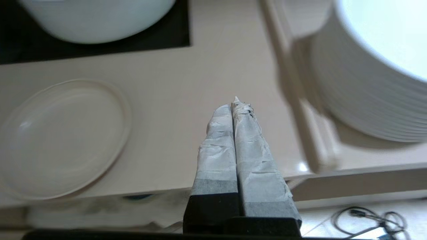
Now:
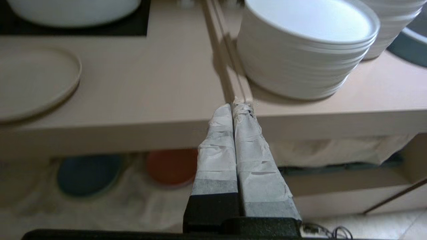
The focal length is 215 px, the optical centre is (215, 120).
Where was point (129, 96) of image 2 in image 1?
[185, 145]
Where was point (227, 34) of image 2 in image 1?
[294, 38]
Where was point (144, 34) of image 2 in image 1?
[187, 42]
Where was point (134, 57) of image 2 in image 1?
[182, 82]
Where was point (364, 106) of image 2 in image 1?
out of view
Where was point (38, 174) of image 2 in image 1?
hidden
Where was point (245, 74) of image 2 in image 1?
[323, 105]
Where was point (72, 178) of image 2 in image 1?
hidden
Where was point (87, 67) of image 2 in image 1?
[132, 102]
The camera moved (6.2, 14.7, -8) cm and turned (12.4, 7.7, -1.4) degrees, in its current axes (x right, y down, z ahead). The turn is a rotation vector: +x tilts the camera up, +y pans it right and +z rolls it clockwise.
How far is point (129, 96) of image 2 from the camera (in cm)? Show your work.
Same point in image 1: (185, 145)
Lens distortion: small
Corrected for the turn = (185, 145) rotated by (-12.4, -7.7, 1.4) degrees = (151, 195)
Parallax in y = 195 − 96 = 99 px
Pixels from centre = 195 − 120 = 75 px
Depth = (focal length × move down − pixels from centre × move ahead) / parallax = (215 × 14.7 − 75 × (-8)) / 99 = (3160.5 − (-600)) / 99 = 3760.5 / 99 = 38.0 cm
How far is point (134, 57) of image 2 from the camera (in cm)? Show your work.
Same point in image 1: (182, 82)
Lens distortion: small
Corrected for the turn = (182, 82) rotated by (-12.4, -7.7, 1.4) degrees = (153, 127)
Parallax in y = 127 − 57 = 70 px
Pixels from centre = 127 − 120 = 7 px
Depth = (focal length × move down − pixels from centre × move ahead) / parallax = (215 × 14.7 − 7 × (-8)) / 70 = (3160.5 − (-56)) / 70 = 3216.5 / 70 = 46.0 cm
